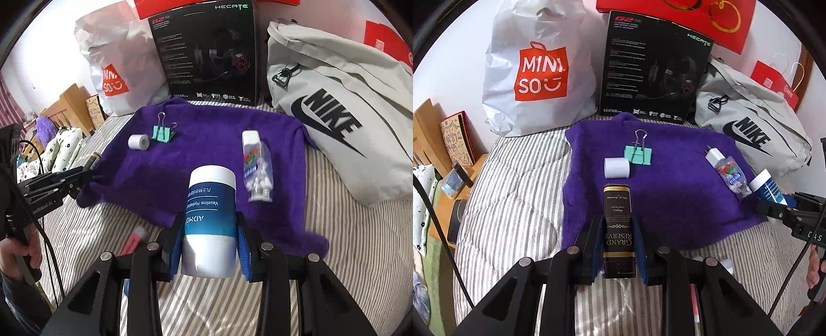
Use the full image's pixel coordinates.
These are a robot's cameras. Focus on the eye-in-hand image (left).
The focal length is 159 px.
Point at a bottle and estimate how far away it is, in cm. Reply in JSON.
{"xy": [257, 165], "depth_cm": 18.3}
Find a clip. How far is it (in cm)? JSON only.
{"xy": [163, 133], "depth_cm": 27.3}
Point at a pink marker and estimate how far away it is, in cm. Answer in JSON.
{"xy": [134, 239], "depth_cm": 18.2}
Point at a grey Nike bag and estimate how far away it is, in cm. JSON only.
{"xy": [341, 121], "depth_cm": 14.7}
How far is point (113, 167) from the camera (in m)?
0.258
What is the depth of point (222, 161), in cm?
23.7
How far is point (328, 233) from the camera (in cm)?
15.5
